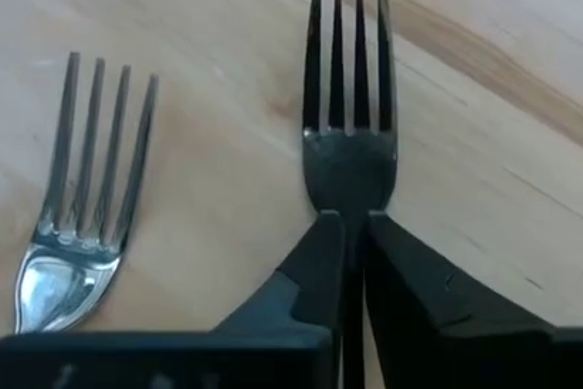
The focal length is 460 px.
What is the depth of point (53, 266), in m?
0.101
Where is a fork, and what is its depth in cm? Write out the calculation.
Location: (346, 155)
Endpoints: (308, 193), (392, 193)
Size in pixels = 392 - 308 = 84 px
Actual size ≈ 1.9 cm
Depth = focal length * actual size / size in pixels = 460 * 1.9 / 84 = 10.4 cm
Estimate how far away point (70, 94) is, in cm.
11.1
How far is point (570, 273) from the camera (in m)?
0.096
